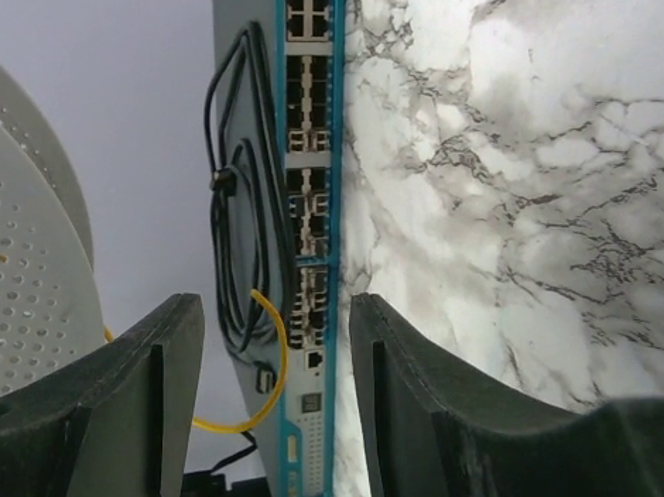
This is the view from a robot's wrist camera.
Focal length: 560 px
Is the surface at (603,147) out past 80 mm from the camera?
Yes.

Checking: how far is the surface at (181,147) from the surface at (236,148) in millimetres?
They're about 264 mm apart.

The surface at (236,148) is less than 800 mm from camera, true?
Yes.

